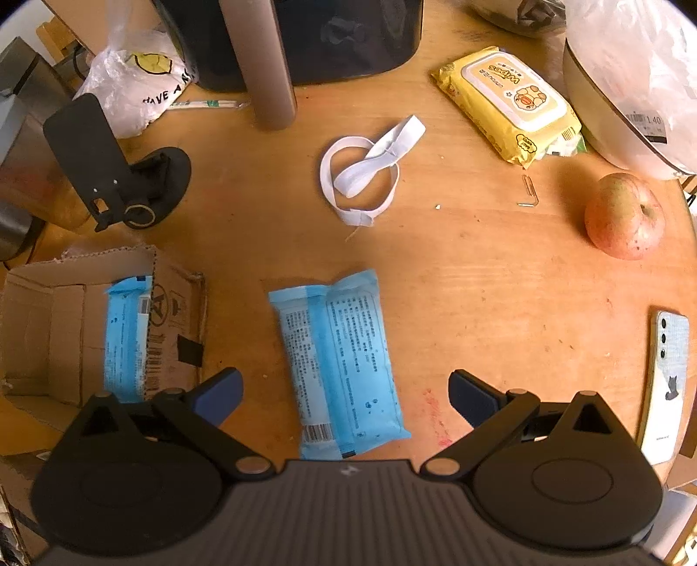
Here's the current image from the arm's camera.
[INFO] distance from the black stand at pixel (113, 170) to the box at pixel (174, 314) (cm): 12.7
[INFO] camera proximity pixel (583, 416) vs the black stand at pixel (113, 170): pixel (583, 416)
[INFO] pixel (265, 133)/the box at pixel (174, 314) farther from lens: pixel (265, 133)
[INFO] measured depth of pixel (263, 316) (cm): 23.8
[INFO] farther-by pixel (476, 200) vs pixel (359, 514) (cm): 19.9
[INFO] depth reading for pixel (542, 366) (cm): 21.6
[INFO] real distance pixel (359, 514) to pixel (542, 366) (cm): 23.1
